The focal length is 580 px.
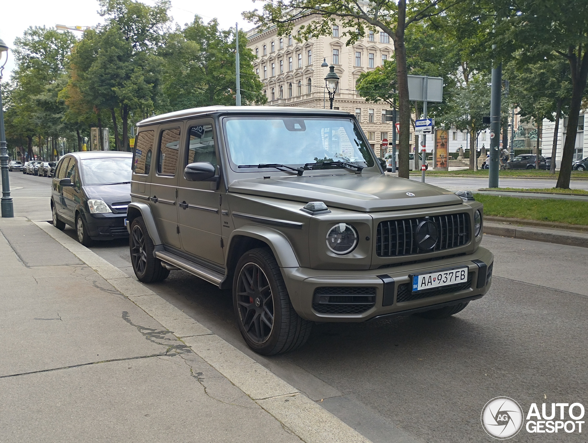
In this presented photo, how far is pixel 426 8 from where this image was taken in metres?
16.0

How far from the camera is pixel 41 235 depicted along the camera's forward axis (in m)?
10.8

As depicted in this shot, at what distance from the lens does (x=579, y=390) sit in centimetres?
352

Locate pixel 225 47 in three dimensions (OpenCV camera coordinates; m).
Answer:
(-5.77, -14.57, 48.38)

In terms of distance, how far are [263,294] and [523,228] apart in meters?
7.37

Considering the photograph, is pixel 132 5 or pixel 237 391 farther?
pixel 132 5

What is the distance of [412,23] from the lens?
1748 centimetres

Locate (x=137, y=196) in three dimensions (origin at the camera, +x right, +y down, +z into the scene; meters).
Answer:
(-1.80, -0.29, 6.65)

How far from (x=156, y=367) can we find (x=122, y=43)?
126 ft

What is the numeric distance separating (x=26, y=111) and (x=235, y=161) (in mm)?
73237

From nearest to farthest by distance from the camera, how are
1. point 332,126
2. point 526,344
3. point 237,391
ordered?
point 237,391
point 526,344
point 332,126

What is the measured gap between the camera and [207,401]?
3.28 metres

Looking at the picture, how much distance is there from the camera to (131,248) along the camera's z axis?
22.5ft

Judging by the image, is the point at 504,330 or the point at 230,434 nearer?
the point at 230,434

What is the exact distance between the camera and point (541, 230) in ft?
32.5

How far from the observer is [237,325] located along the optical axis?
16.2 ft

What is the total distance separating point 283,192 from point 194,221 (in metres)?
1.34

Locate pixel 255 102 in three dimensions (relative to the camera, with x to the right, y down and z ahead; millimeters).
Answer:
(-3437, -10681, 51844)

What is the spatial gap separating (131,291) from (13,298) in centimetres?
113

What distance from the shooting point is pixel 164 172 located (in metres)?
5.86

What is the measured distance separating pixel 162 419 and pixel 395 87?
4518cm

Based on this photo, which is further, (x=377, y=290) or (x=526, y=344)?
(x=526, y=344)

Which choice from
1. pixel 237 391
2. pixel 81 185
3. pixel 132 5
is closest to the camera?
pixel 237 391
